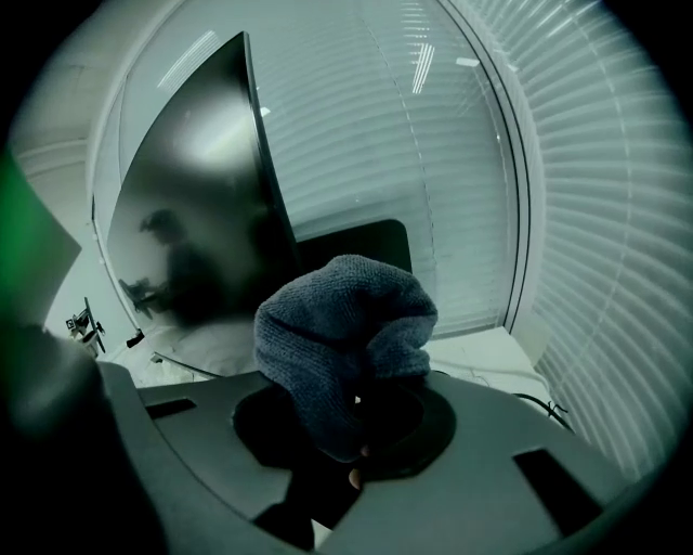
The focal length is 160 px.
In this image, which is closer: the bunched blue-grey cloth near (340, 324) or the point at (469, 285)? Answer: The bunched blue-grey cloth near (340, 324)
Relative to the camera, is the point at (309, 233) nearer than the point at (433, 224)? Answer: Nope
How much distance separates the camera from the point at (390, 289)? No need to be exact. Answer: Approx. 0.08 meters
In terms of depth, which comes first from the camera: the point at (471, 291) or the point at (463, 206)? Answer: The point at (463, 206)
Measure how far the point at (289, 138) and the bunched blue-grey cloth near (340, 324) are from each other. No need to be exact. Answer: Approx. 0.32 meters
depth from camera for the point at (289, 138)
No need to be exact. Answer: Approx. 0.23 meters
